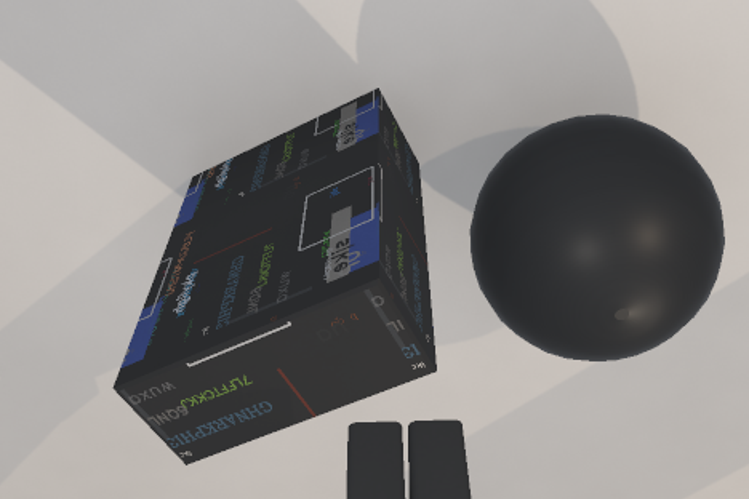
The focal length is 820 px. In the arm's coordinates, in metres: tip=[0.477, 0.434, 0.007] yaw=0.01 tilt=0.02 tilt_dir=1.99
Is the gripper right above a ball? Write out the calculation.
Ball: pixel (597, 237)
Going straight down, the gripper lands at: (400, 324)
Offset right in the image ≈ 0.047 m
Offset up in the image ≈ -0.002 m
Image right, in the arm's axes = (cos(yaw), sin(yaw)) = (cos(0.01), sin(0.01)) = (1.000, 0.010)
Image up, in the arm's axes = (-sin(yaw), cos(yaw)) = (-0.010, 1.000)
Move = offset right × image right + offset up × image up = 0.047 × (1.000, 0.010) + (-0.002) × (-0.010, 1.000) = (0.047, -0.002) m
Target = tip + move = (0.477, 0.434) + (0.047, -0.002) = (0.524, 0.432) m
Length of the move = √(0.047² + (-0.002)²) = 0.047 m
Lined up (within 0.02 m)? 0.047 ≥ 0.02, so no
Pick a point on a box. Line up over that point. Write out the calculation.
Box: pixel (287, 287)
Going straight down, the gripper lands at: (400, 324)
Offset right in the image ≈ -0.023 m
Offset up in the image ≈ 0.002 m
Image right, in the arm's axes = (cos(yaw), sin(yaw)) = (cos(0.01), sin(0.01)) = (1.000, 0.010)
Image up, in the arm's axes = (-sin(yaw), cos(yaw)) = (-0.010, 1.000)
Move = offset right × image right + offset up × image up = -0.023 × (1.000, 0.010) + 0.002 × (-0.010, 1.000) = (-0.023, 0.002) m
Target = tip + move = (0.477, 0.434) + (-0.023, 0.002) = (0.454, 0.436) m
Length of the move = √((-0.023)² + 0.002²) = 0.023 m
Lined up before moving (within 0.02 m)? 0.023 ≥ 0.02, so no
